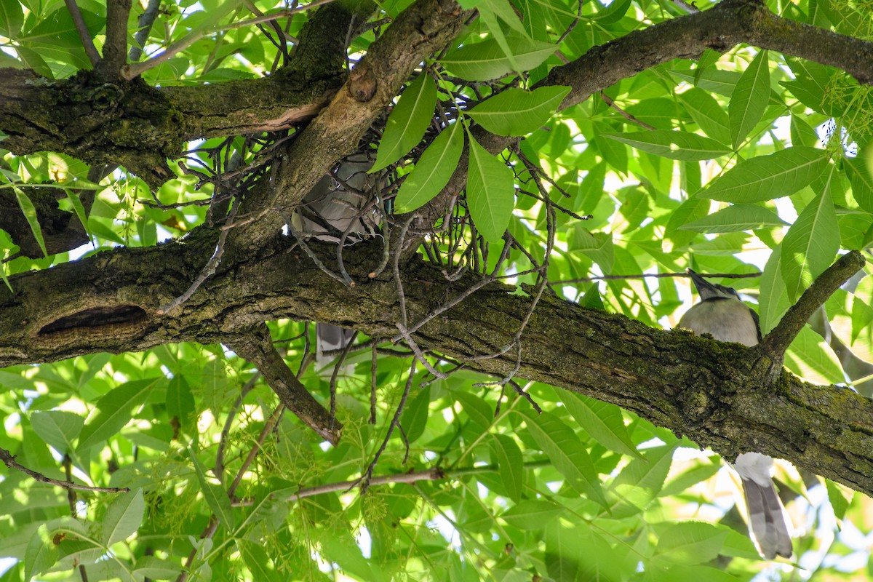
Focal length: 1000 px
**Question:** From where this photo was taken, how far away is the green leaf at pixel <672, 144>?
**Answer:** Around 35.1 in.

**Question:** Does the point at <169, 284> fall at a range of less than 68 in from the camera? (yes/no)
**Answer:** Yes.

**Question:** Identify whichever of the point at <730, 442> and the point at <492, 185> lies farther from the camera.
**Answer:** The point at <730, 442>.

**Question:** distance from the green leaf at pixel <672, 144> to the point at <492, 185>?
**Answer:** Around 8.7 in.

